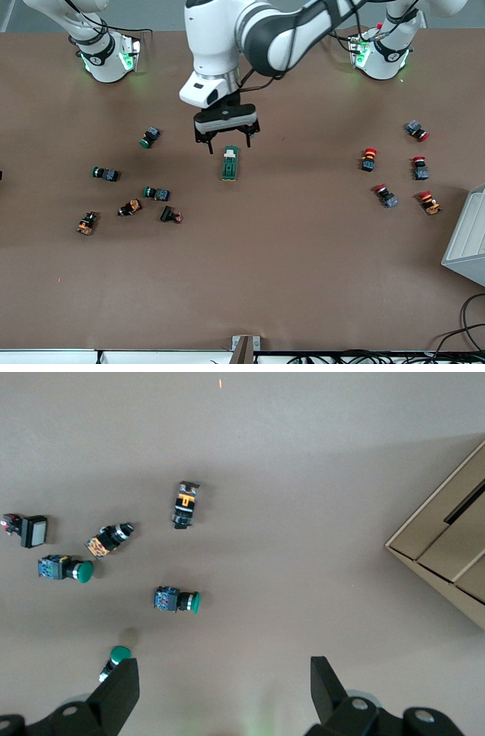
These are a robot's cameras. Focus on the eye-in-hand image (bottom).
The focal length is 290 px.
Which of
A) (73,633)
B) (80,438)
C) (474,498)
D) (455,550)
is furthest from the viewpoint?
(73,633)

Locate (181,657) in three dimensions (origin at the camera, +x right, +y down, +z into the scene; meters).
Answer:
(-0.130, 0.210, 0.597)

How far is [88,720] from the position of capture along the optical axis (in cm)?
9.7

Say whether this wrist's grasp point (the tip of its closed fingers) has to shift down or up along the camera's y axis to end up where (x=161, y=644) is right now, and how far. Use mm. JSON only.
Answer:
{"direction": "down", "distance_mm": 119}

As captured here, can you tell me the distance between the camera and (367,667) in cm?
62.0

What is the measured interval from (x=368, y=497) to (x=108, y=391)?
0.447 metres

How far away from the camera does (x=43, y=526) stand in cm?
48.5

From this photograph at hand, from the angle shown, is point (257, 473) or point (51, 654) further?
point (51, 654)

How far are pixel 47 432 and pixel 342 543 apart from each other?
1.692 feet

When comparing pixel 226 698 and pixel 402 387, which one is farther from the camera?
pixel 226 698

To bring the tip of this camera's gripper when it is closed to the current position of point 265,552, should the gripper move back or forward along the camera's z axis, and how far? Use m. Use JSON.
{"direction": "forward", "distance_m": 0.363}

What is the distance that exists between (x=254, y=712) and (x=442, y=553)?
501 mm

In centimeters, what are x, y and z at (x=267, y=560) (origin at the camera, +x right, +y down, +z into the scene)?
(4.1, 0.9, 53.2)

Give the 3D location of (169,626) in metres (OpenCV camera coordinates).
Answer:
(-0.145, 0.140, 0.571)

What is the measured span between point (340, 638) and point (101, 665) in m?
0.491

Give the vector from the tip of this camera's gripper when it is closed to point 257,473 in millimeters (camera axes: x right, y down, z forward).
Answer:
(33, -193, 317)

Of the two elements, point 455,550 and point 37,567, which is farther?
point 37,567

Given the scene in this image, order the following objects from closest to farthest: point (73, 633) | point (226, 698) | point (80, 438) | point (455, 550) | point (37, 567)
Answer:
point (455, 550) → point (80, 438) → point (37, 567) → point (73, 633) → point (226, 698)

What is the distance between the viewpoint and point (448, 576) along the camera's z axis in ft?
1.235

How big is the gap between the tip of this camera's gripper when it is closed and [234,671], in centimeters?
48.4

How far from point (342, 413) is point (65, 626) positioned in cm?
62.7

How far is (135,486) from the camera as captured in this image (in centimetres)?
48.2

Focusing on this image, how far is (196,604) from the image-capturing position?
526 mm

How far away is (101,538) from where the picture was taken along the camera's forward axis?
0.481m

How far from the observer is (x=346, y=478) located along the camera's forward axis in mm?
488

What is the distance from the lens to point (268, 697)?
0.638 m

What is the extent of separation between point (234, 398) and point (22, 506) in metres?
0.393
